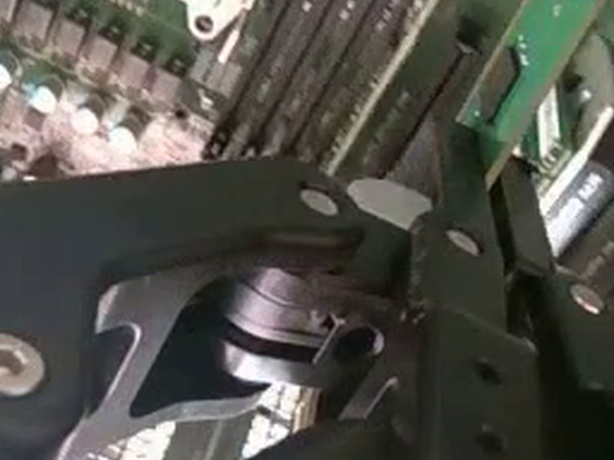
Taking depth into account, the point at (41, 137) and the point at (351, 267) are 21.5cm apart.
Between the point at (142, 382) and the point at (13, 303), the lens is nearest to the point at (13, 303).
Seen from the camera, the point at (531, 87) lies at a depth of 15.8cm.
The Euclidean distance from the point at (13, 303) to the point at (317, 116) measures 20.8cm.
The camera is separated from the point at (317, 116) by 28.5cm.
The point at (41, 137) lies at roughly 31.4cm from the camera.
